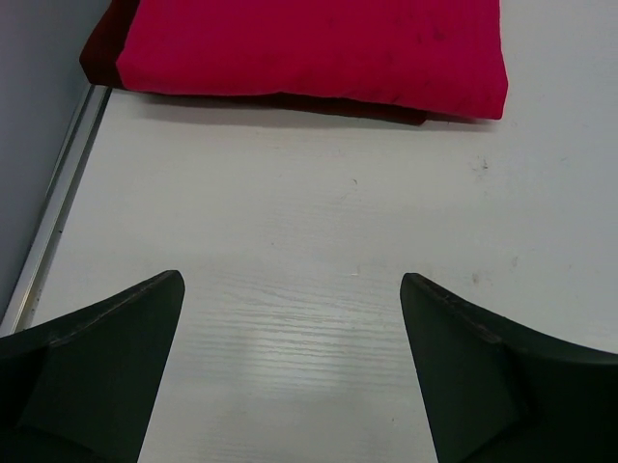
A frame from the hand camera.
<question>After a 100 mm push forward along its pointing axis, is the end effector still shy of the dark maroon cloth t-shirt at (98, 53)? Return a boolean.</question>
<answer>true</answer>
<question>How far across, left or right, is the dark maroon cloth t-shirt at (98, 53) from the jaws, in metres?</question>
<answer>0.145 m to the left</answer>
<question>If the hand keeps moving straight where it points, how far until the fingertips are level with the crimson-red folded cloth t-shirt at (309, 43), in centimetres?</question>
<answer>approximately 17.0 cm</answer>
